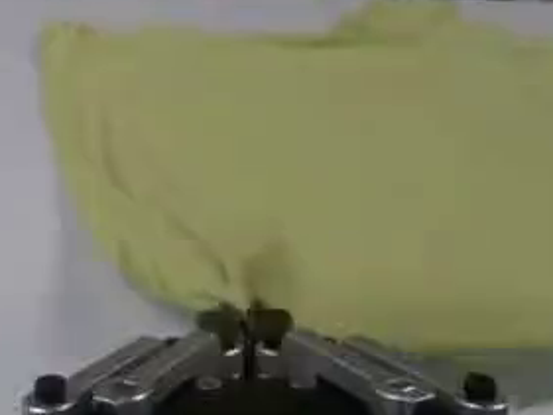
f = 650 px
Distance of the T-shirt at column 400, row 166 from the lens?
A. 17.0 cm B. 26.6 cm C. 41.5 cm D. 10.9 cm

C. 41.5 cm

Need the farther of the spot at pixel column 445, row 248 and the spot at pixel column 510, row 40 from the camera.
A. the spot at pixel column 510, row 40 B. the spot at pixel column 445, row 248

A. the spot at pixel column 510, row 40

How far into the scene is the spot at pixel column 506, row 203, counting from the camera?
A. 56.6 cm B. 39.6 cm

B. 39.6 cm

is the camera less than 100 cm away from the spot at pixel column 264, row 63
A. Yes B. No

A. Yes

